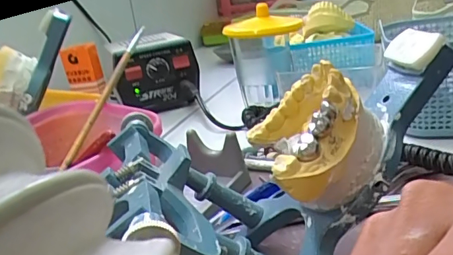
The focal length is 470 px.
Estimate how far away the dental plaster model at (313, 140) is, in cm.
22.5
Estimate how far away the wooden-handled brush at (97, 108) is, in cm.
37.5
